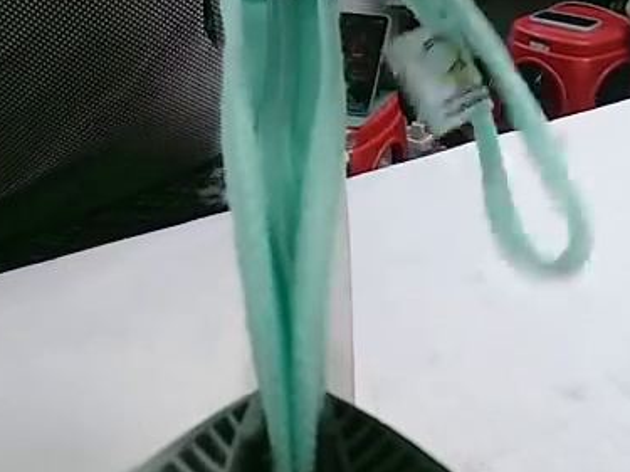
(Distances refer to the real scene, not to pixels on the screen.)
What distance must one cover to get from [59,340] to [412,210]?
0.225 m

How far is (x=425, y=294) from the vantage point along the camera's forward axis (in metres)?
0.417

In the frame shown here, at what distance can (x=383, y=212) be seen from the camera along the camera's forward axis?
0.488 m

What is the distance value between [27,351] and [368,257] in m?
0.195

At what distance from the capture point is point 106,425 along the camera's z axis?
0.346m

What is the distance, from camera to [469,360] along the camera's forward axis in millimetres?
372

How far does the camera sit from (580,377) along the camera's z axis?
14.01 inches

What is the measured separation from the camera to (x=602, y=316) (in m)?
0.389

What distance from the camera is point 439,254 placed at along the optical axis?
1.462 feet

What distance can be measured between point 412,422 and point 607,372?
0.098m

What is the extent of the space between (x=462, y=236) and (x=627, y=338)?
0.118 m

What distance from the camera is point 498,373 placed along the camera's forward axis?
1.188 feet

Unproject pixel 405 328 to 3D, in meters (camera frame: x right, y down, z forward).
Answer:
(0.048, 0.049, 0.397)

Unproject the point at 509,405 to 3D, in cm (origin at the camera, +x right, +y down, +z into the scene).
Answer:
(9.0, 7.8, 34.5)

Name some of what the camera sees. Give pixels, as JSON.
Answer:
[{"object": "red plastic stool", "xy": [575, 41]}]
